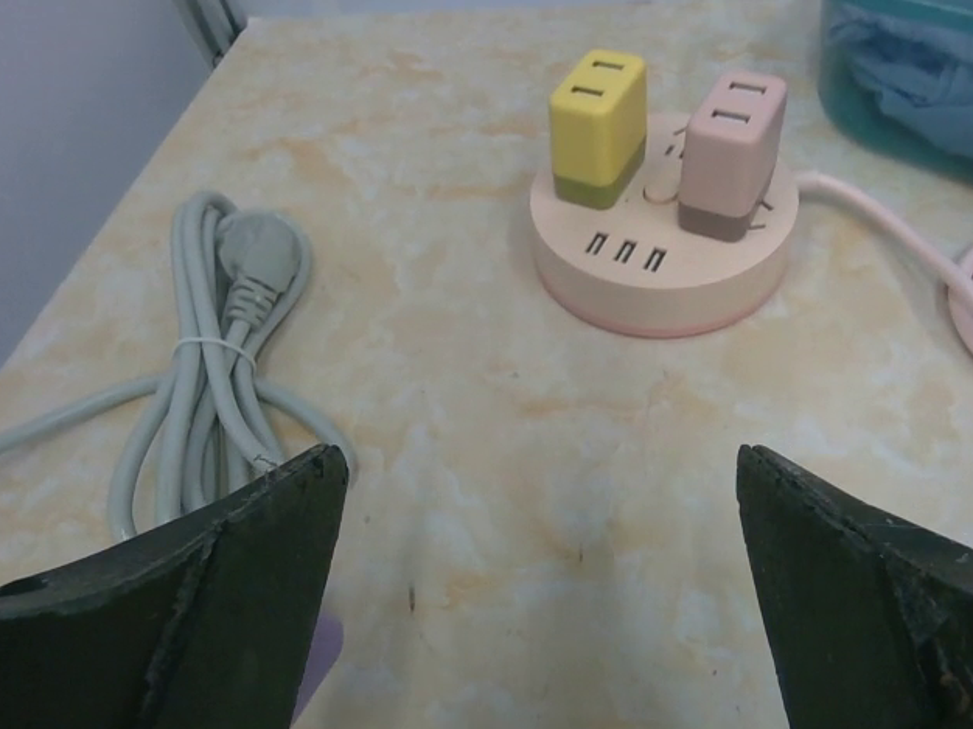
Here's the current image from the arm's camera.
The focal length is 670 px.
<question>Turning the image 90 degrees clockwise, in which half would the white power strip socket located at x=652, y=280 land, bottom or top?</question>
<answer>Bottom</answer>
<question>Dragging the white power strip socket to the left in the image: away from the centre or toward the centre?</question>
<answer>Toward the centre</answer>
